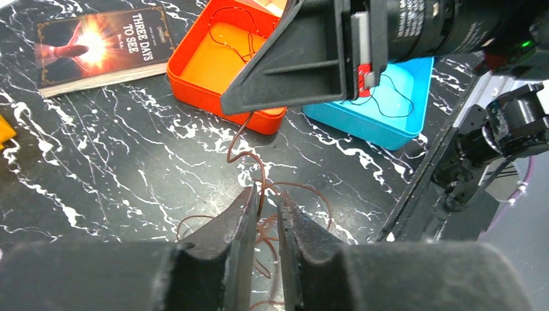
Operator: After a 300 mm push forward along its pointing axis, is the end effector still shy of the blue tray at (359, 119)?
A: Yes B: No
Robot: B
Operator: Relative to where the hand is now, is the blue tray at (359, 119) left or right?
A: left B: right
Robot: B
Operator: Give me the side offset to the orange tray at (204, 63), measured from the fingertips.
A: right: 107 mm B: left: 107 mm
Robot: B
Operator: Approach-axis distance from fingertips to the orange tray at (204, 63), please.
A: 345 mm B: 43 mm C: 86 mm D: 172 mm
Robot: A
